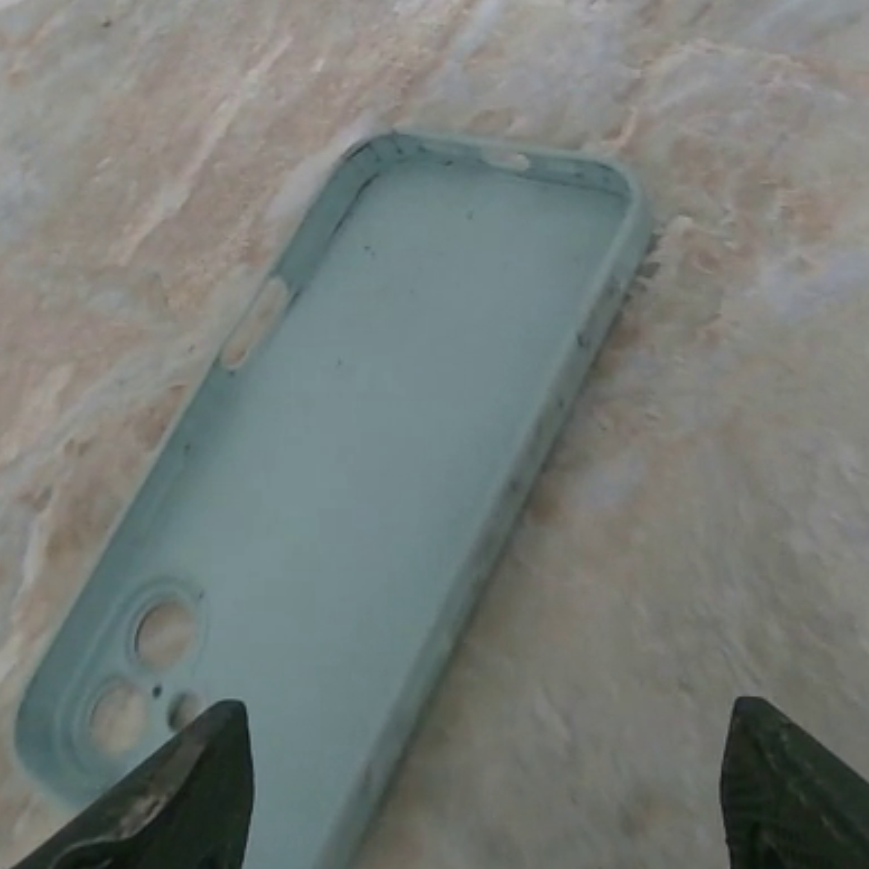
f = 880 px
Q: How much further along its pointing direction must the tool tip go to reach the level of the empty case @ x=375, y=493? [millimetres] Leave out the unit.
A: 74
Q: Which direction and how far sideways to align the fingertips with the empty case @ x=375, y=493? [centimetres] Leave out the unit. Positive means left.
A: 2.1
